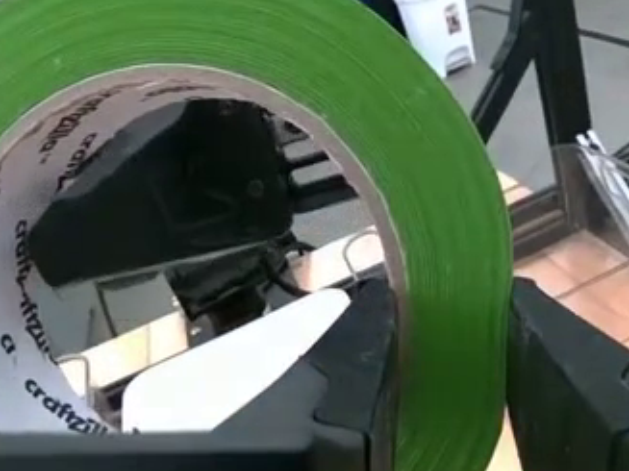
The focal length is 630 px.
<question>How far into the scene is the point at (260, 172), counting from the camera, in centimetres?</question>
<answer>18.6 centimetres</answer>
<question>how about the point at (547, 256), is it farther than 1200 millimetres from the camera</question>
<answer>no</answer>
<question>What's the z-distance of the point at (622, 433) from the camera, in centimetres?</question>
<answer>5.9 centimetres</answer>
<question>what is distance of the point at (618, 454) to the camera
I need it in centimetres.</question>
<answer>6.0 centimetres</answer>
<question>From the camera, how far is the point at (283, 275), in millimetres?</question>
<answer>726 millimetres</answer>
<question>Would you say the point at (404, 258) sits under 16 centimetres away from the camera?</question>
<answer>yes</answer>
